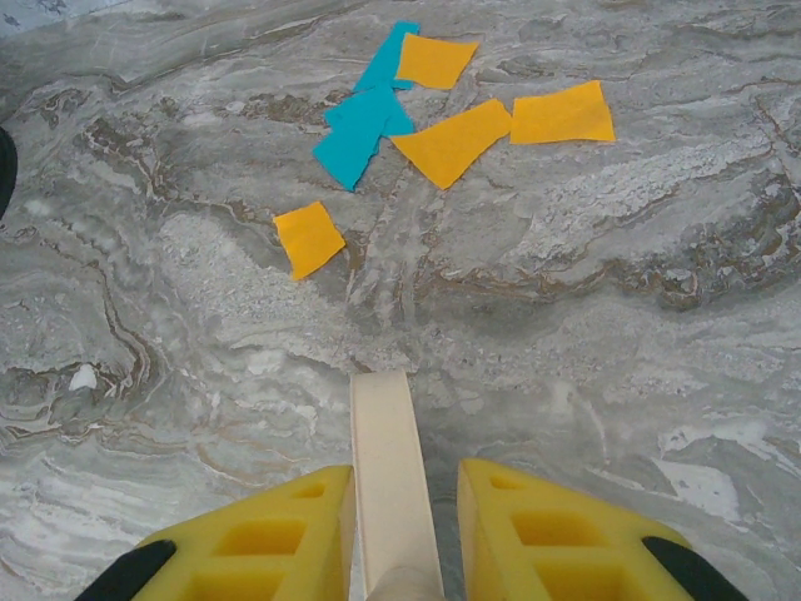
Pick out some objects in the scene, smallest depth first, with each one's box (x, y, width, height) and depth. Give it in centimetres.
- orange fabric piece: [511, 80, 105, 64], 31.2 cm
- orange fabric piece: [274, 202, 71, 78], 32.3 cm
- orange fabric piece: [390, 99, 122, 90], 32.4 cm
- teal fabric piece: [313, 114, 74, 78], 34.2 cm
- teal fabric piece: [324, 85, 90, 51], 35.7 cm
- orange fabric piece: [395, 34, 84, 56], 36.1 cm
- teal fabric piece: [354, 21, 67, 70], 37.1 cm

